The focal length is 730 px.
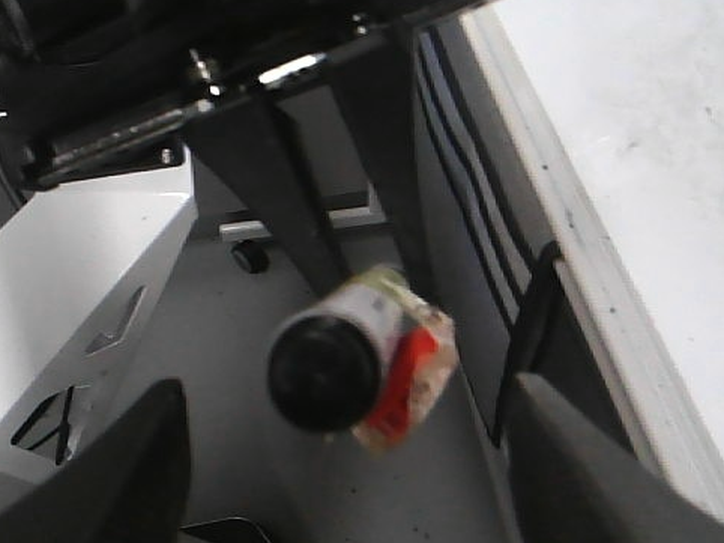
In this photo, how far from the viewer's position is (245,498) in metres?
1.199

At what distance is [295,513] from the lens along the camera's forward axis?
3.810ft

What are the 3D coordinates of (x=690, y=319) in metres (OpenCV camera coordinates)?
(0.115, 0.017, 0.263)

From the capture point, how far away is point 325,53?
160 millimetres

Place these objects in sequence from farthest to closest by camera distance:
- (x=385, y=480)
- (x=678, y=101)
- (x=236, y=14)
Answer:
(x=385, y=480) > (x=678, y=101) > (x=236, y=14)

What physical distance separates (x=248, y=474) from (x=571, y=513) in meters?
1.186

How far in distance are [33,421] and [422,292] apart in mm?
373

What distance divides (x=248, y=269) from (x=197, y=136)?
3.923 ft

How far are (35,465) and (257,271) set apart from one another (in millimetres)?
882

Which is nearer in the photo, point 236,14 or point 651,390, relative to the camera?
point 236,14

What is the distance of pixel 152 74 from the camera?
15.6 centimetres

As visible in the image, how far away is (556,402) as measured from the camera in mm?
99

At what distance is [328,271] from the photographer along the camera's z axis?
17.6cm

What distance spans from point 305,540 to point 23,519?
112.6cm

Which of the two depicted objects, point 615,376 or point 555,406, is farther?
point 615,376

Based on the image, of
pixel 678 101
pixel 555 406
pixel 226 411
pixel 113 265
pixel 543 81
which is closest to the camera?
pixel 555 406

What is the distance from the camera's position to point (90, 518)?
3.06 inches

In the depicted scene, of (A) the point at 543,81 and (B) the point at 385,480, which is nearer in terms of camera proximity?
(A) the point at 543,81

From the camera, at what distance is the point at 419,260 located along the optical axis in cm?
17.6

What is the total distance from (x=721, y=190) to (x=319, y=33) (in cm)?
17.7

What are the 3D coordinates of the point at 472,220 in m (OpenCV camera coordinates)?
(0.088, -0.041, 0.586)

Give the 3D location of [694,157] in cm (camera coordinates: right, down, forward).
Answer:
(12.5, -4.3, 27.9)

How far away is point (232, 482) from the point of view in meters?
1.219
